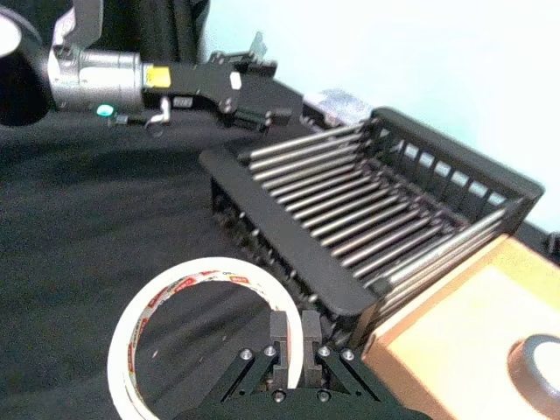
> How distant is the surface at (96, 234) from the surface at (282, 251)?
230 mm.
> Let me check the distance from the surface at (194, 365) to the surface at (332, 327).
110 mm.
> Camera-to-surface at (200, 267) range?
187 mm.
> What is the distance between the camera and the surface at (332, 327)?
271 mm.
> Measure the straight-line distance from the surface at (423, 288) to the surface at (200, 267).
201 mm.
